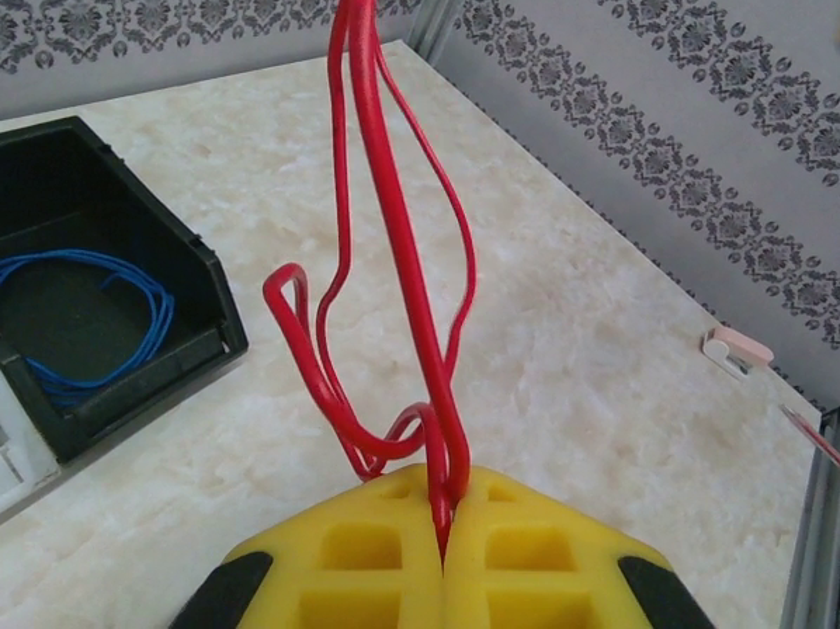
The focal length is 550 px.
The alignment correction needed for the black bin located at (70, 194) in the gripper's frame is 26.0 cm left and 3.1 cm down.
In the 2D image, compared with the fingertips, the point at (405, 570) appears lower.
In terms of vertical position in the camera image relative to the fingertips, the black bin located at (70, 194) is further up.
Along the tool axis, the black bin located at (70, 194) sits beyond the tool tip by 30.2 cm.
